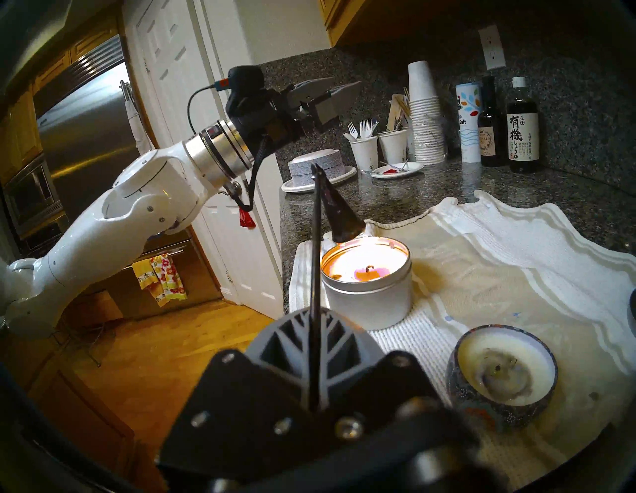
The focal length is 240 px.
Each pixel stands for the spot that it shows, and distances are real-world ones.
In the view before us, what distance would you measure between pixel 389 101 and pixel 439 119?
0.32m

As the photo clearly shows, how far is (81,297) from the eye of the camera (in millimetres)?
1845

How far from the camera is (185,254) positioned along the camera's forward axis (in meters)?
1.76

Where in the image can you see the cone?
(338,216)

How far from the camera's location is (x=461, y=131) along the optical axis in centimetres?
61.3

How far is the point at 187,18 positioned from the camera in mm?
820

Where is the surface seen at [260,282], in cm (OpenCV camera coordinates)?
(-33.6, 24.1, 150.9)

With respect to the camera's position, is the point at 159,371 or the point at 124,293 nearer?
the point at 159,371

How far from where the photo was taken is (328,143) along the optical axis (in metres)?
0.93

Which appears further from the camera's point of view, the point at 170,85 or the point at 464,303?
the point at 170,85

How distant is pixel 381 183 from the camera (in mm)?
643

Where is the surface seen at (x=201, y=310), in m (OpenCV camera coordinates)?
(-0.926, 0.540, 1.920)

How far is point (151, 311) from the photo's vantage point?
6.366ft

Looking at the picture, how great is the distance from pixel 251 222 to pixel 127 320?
1.88 metres

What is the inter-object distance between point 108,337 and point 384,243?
104.55 inches

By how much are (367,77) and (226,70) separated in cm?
55.3

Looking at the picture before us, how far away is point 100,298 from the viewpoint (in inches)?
73.38

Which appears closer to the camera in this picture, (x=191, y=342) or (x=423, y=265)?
(x=423, y=265)

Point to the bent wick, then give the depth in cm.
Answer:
[370, 267], 20.2 cm
